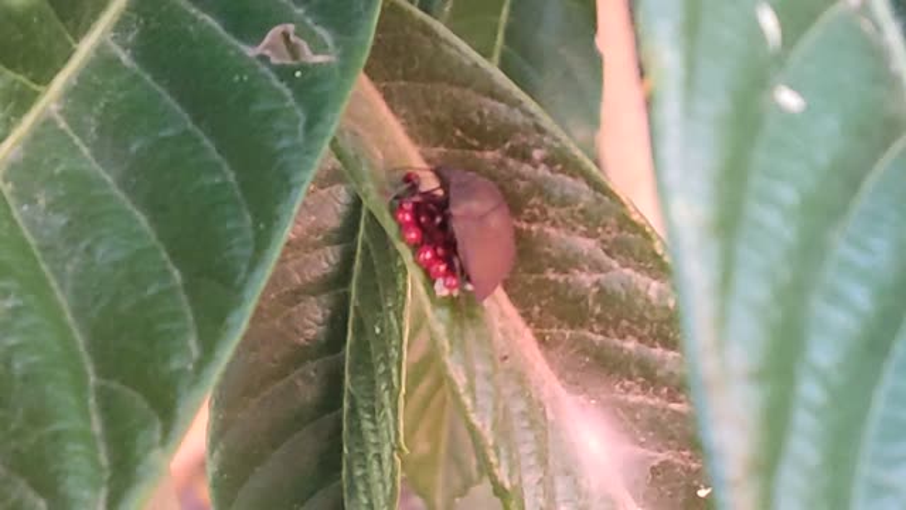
Input: need width of the brown insect
No need to be exact. Answer in a sentence.
Output: To fit around the brown insect, the fingers should spread 10 mm.
Input: How long is the brown beetle shell from one end to the other? No need to be exact. Answer in a sentence.
Output: In the real world, the longest dimension of the brown beetle shell is about 12 mm.
Input: How far does the cluster of red eggs extend at its longest? No need to be exact. Answer in a sentence.
Output: Measured end to end, the cluster of red eggs is approximately 12 mm.
